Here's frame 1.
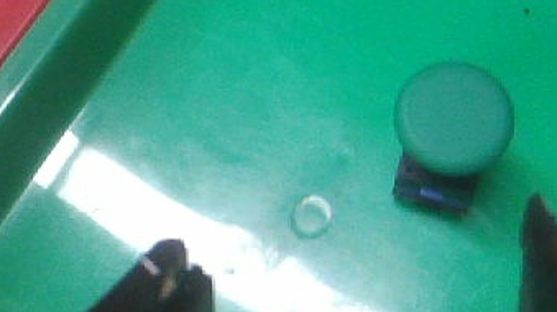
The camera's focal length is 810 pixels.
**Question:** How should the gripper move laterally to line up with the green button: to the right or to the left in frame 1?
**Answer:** Right.

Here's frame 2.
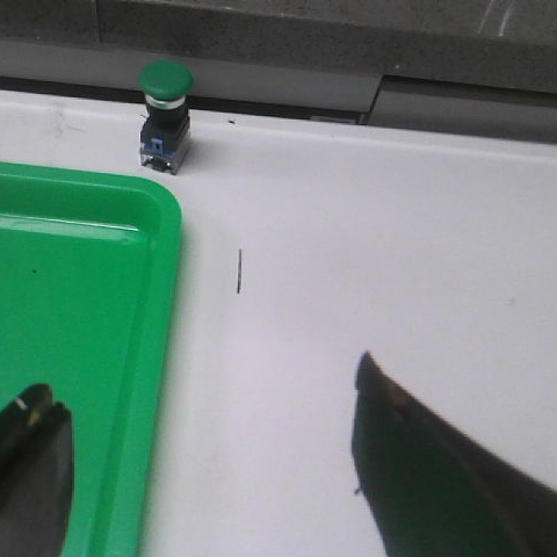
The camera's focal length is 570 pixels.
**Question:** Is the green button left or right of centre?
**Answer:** Left.

